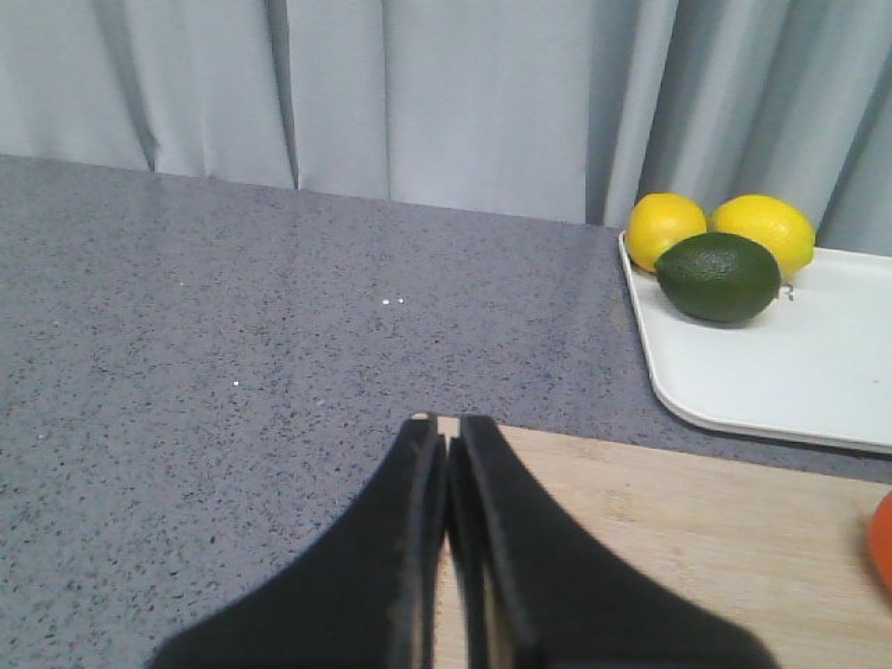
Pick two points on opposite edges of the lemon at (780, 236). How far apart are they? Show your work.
Actual size ≈ 7.7 cm
Endpoints: (729, 201), (811, 257)
Size in the image = sqrt((811 - 729)^2 + (257 - 201)^2) = 99 px
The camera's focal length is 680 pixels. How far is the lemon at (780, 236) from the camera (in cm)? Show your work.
Depth = focal length * actual size / size in the image = 680 * 7.7 / 99 = 52.9 cm
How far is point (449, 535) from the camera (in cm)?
11.6
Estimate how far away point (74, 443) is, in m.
0.360
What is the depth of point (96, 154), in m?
0.649
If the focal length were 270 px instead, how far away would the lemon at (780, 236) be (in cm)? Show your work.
Depth = focal length * actual size / size in the image = 270 * 7.7 / 99 = 21.0 cm
